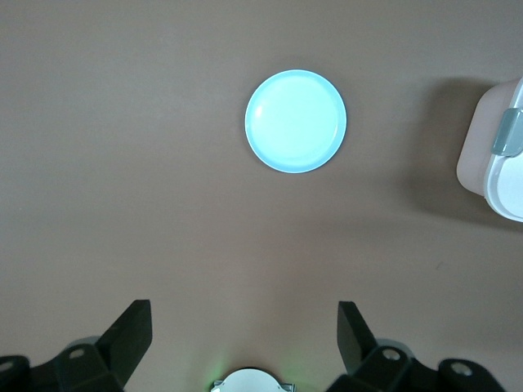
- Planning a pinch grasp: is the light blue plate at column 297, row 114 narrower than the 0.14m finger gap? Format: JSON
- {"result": false}
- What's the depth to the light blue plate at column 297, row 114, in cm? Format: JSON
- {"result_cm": 59.0}
